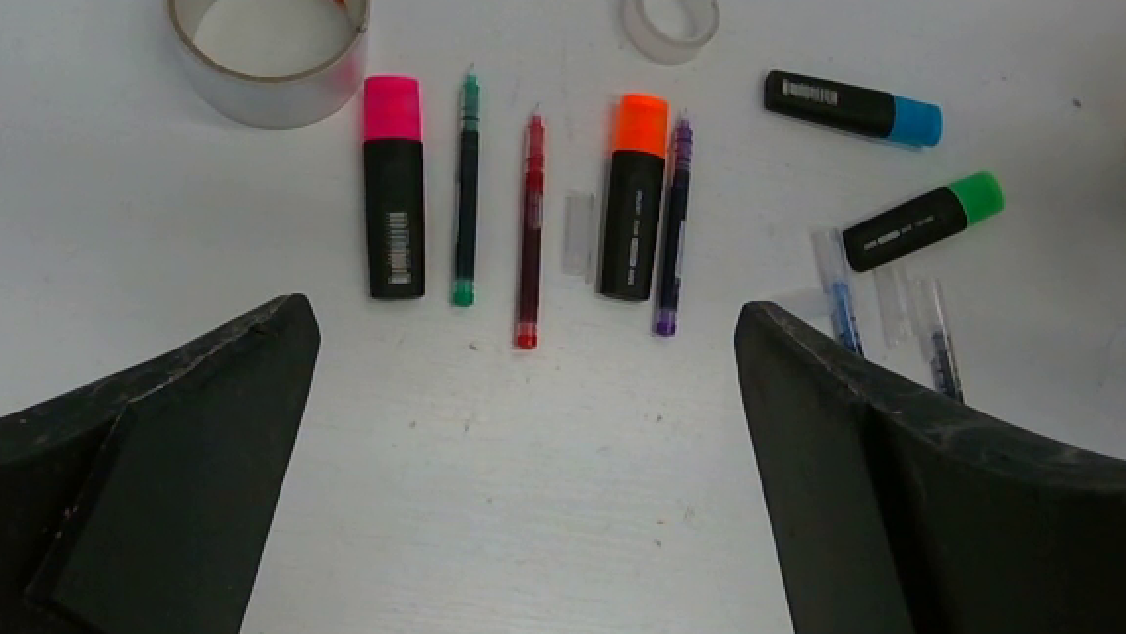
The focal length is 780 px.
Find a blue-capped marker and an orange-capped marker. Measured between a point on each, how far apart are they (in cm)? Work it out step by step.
Blue-capped marker: at (837, 105), depth ≈ 42.6 cm
Orange-capped marker: at (636, 168), depth ≈ 38.1 cm
Offset in the image plane ≈ 12.2 cm
Depth offset = 42.6 - 38.1 = 4.5 cm
Total distance = sqrt(offset in the image plane^2 + depth offset^2) = sqrt(12.2^2 + 4.5^2) = 13.0 cm
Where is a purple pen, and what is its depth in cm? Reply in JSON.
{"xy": [680, 144], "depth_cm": 40.3}
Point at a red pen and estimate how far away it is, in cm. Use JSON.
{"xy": [532, 197], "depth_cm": 37.2}
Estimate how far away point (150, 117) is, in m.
0.346
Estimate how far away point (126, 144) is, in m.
0.340
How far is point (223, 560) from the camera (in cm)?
11.2
